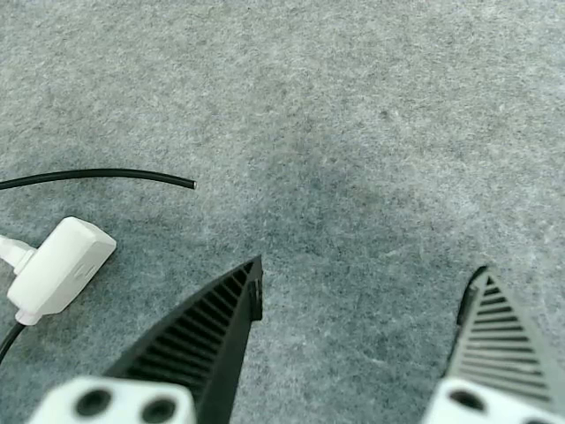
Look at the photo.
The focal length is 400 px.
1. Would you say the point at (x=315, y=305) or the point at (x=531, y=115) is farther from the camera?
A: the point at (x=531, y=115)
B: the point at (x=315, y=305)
A
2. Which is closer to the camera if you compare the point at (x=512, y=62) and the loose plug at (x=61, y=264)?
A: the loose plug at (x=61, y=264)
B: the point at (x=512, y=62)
A
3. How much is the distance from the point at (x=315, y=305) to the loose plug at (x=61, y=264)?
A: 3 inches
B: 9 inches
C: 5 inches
C
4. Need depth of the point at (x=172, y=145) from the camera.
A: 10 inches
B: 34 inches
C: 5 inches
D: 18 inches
A
